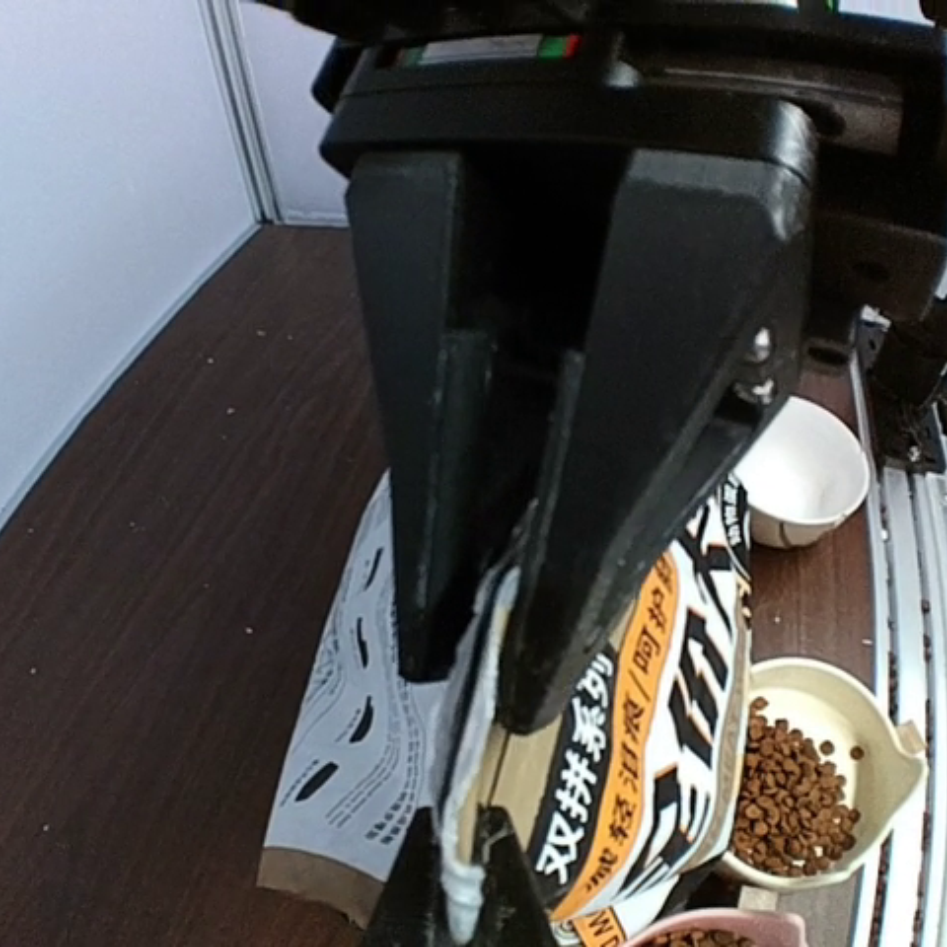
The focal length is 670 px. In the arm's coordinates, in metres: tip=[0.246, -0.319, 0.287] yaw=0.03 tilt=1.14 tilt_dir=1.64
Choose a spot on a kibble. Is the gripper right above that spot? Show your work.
Kibble: at (794, 819)
Where the gripper would land: (459, 838)
Gap right in the picture ≈ 0.154 m
Gap up in the picture ≈ 0.039 m
Picture right, in the arm's axes = (cos(yaw), sin(yaw)) = (cos(0.03), sin(0.03)) = (1.000, 0.030)
Picture up, in the arm's axes = (-sin(yaw), cos(yaw)) = (-0.030, 1.000)
Move = gap right · picture right + gap up · picture up = 0.154 · (1.000, 0.030) + 0.039 · (-0.030, 1.000) = (0.153, 0.044) m
New position = tip + move = (0.246, -0.319) + (0.153, 0.044) = (0.399, -0.275) m
Distance to move = √(0.153² + 0.044²) = 0.159 m
Lined up (within 0.02 m)? 0.159 ≥ 0.02, so no
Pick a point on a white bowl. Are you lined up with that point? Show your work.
White bowl: at (805, 468)
Where the gripper would land: (459, 838)
Gap right in the picture ≈ 0.235 m
Gap up in the picture ≈ 0.284 m
Picture right, in the arm's axes = (cos(yaw), sin(yaw)) = (cos(0.03), sin(0.03)) = (1.000, 0.030)
Picture up, in the arm's axes = (-sin(yaw), cos(yaw)) = (-0.030, 1.000)
Move = gap right · picture right + gap up · picture up = 0.235 · (1.000, 0.030) + 0.284 · (-0.030, 1.000) = (0.226, 0.291) m
New position = tip + move = (0.246, -0.319) + (0.226, 0.291) = (0.472, -0.028) m
Distance to move = √(0.226² + 0.291²) = 0.368 m
Lined up (within 0.02 m)? 0.368 ≥ 0.02, so no
